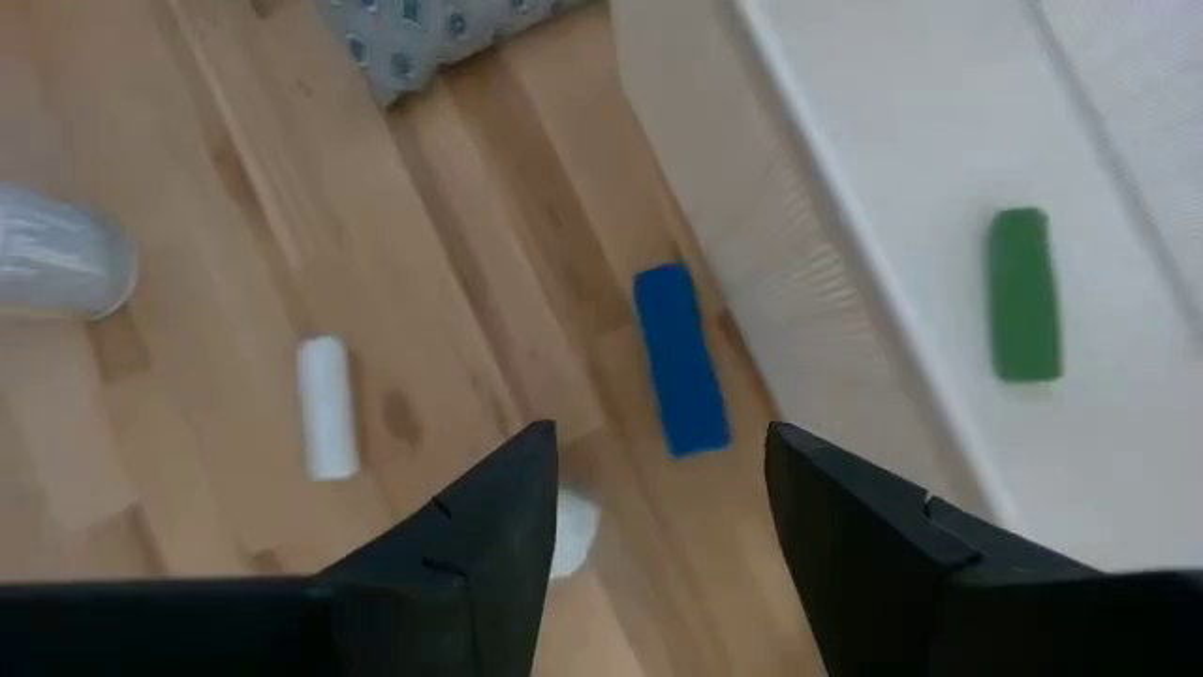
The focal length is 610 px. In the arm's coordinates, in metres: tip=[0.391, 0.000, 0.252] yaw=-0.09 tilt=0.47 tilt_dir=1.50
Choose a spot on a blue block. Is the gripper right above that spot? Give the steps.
Blue block: at (677, 358)
Where the gripper would land: (630, 419)
Error right in the image: about 0.026 m
Error up in the image: about 0.034 m
Image right, in the arm's axes = (cos(yaw), sin(yaw)) = (cos(-0.09), sin(-0.09)) = (0.996, -0.090)
Image up, in the arm's axes = (-sin(yaw), cos(yaw)) = (0.090, 0.996)
Move = error right * image right + error up * image up = 0.026 * (0.996, -0.090) + 0.034 * (0.090, 0.996) = (0.029, 0.032) m
Target = tip + move = (0.391, 0.000) + (0.029, 0.032) = (0.420, 0.032) m
Length of the move = sqrt(0.029^2 + 0.032^2) = 0.043 m
Lined up (within 0.02 m)? 0.043 >= 0.02, so no
